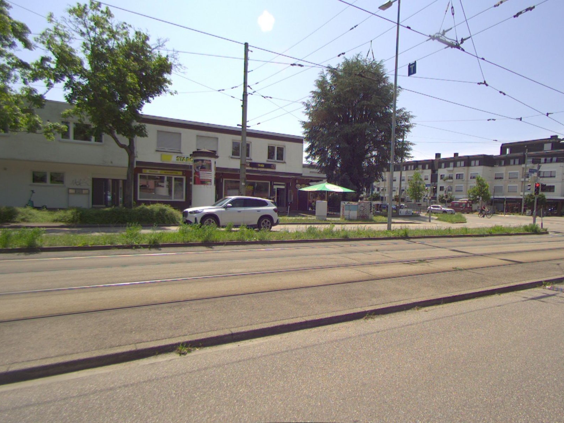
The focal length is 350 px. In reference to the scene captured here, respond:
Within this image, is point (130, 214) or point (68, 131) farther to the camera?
point (68, 131)

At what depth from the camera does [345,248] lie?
10.8 metres

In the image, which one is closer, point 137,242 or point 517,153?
point 137,242

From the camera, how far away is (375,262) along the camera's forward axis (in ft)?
27.7

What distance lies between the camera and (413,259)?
29.9 feet

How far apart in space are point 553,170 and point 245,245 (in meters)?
76.9

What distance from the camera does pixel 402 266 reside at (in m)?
8.07

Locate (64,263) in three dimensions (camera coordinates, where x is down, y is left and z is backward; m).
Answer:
(1.04, 4.52, -7.54)

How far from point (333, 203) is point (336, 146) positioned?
9526mm

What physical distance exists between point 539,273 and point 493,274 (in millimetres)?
1302

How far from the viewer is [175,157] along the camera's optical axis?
27062 mm

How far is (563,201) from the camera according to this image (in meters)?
65.4

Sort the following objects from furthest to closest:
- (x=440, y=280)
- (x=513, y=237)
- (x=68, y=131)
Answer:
(x=68, y=131)
(x=513, y=237)
(x=440, y=280)

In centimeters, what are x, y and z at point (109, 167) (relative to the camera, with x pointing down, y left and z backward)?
(-317, 1281, -2683)

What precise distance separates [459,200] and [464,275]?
70965 mm

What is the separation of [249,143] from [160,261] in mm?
22715

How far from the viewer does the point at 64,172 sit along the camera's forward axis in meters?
25.6

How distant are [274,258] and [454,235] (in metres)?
10.9

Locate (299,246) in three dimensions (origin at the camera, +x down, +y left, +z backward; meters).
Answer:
(1.05, -0.57, -10.77)

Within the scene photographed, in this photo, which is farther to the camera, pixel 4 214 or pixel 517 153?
pixel 517 153

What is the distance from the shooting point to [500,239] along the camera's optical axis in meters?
14.7

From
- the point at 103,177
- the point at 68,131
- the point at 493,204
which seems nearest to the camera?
the point at 68,131

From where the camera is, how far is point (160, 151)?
26545 mm
